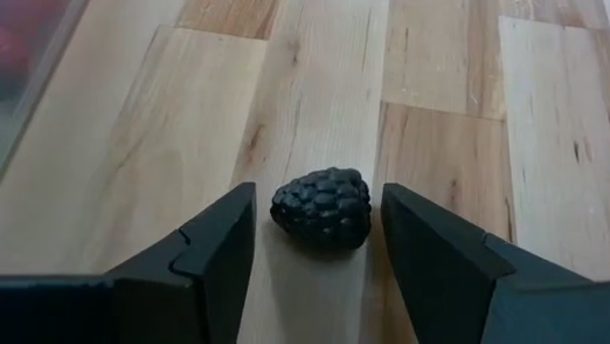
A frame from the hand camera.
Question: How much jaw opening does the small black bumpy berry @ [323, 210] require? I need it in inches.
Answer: ~1.1 in

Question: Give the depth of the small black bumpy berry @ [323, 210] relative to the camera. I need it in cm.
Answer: ~10.0 cm

